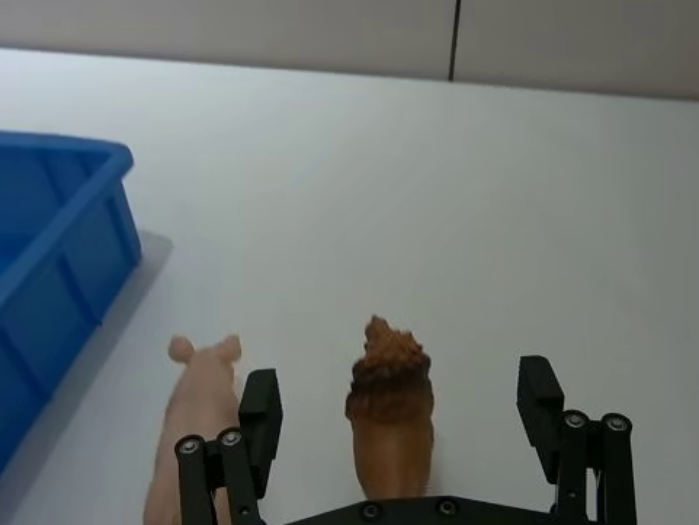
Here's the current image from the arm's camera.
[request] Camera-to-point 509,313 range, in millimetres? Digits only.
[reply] 322
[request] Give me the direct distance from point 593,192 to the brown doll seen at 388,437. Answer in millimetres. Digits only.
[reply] 281
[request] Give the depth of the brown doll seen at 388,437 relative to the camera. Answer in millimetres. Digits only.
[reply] 204
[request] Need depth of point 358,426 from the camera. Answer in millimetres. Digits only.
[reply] 211
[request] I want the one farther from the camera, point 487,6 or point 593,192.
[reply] point 487,6
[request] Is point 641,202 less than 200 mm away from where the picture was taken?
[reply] No
